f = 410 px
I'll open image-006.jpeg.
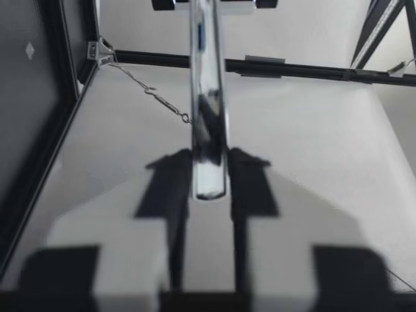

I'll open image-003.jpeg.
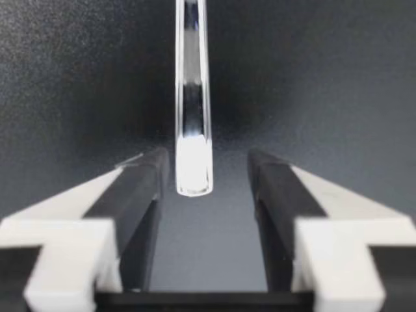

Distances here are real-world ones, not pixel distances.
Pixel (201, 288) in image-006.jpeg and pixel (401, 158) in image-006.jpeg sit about 46 centimeters from each other.
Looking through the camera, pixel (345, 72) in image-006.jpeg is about 91 centimeters away.
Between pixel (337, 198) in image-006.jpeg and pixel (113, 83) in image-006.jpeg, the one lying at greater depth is pixel (113, 83) in image-006.jpeg.
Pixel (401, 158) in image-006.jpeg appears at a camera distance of 76 centimeters.
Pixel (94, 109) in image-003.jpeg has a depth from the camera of 16 centimeters.
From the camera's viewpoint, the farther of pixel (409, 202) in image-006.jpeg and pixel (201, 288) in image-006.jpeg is pixel (409, 202) in image-006.jpeg.
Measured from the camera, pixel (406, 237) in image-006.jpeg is 64 centimeters away.
